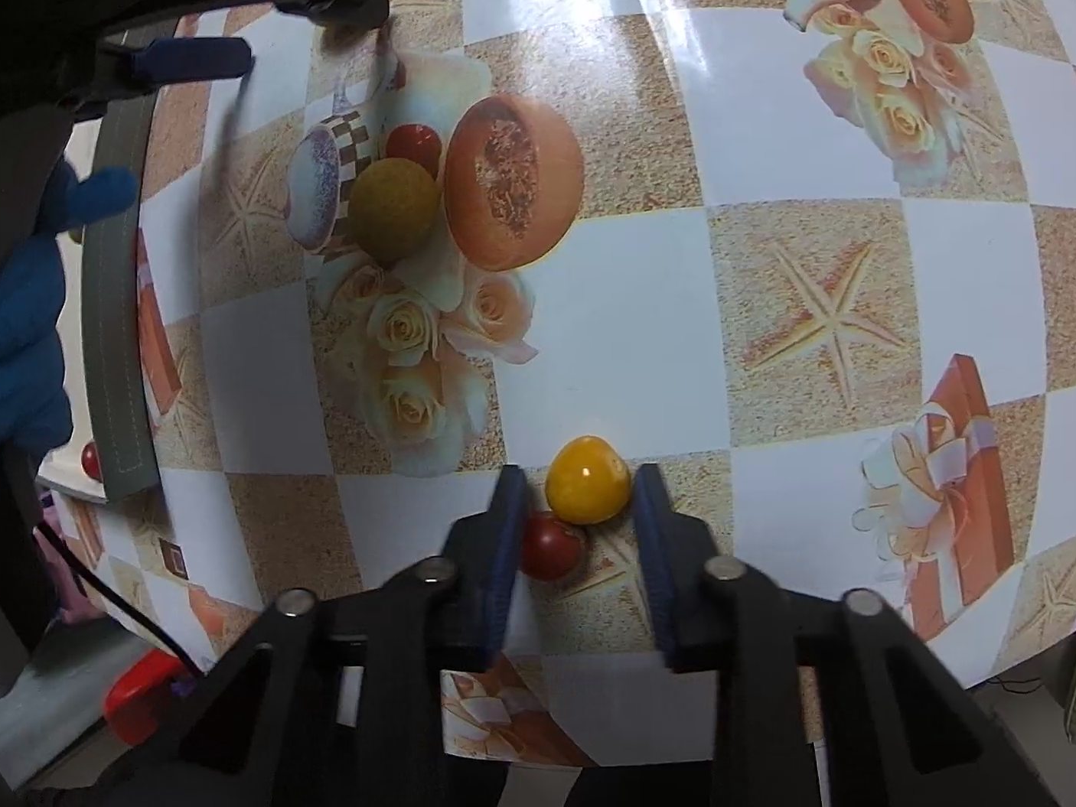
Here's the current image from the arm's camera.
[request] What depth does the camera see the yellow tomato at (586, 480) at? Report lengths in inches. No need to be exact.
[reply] 4 inches
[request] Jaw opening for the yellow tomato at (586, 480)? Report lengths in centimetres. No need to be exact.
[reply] 2 centimetres
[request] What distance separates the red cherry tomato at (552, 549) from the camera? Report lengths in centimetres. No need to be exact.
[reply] 12 centimetres
